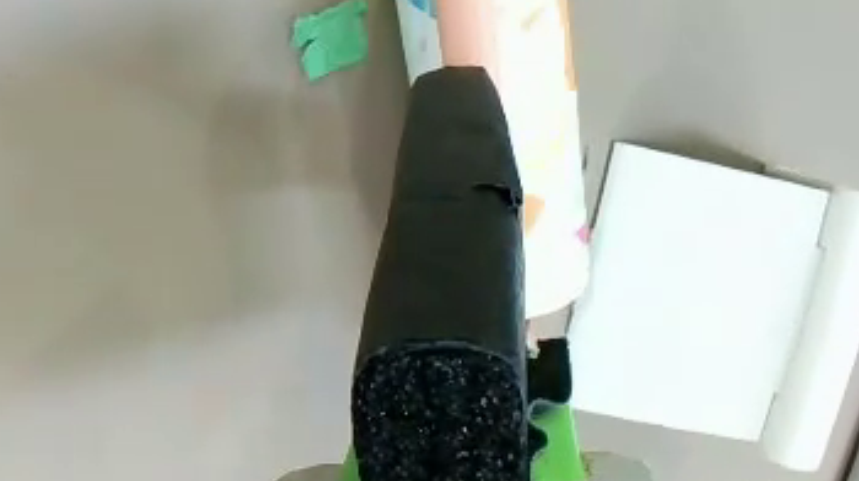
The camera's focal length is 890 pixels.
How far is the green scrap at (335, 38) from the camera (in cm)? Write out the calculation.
Actual size ≈ 1.7 cm
Endpoints: (324, 11), (348, 68)
Apparent size = √((348 − 324)² + (68 − 11)²) = 62 px
Distance from the camera = focal length × actual size ÷ apparent size = 890 × 1.7 ÷ 62 = 24.4 cm
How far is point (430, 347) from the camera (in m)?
0.097
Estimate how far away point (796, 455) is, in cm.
29.5
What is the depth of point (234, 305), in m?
0.230
